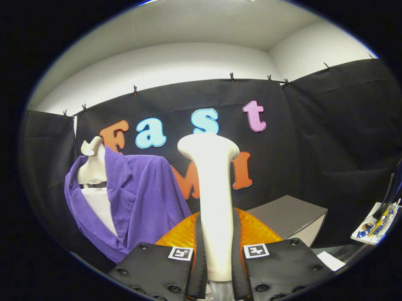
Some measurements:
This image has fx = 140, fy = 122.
> Work out how far the surface at column 299, row 108 is from the camera's viewpoint.
Approximately 99.0 cm.
> Work out how far the surface at column 260, row 98 is from the camera's viewpoint.
Approximately 104.4 cm.
> Work out how far the steamer near column 215, row 200 is from the camera's viewpoint.
Approximately 10.7 cm.
